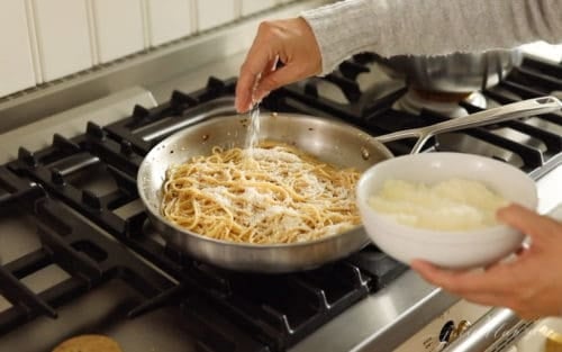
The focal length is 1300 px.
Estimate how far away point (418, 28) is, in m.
1.460
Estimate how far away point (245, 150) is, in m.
1.465
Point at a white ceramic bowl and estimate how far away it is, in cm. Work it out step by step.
Location: (444, 240)
Edge pixels: (359, 208), (534, 208)
Apparent size = 534 - 359 = 175 px
True size ≈ 15.5 cm
Distance = focal length × true size / apparent size = 1300 × 15.5 / 175 = 115.1 cm
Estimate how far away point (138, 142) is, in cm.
149.1
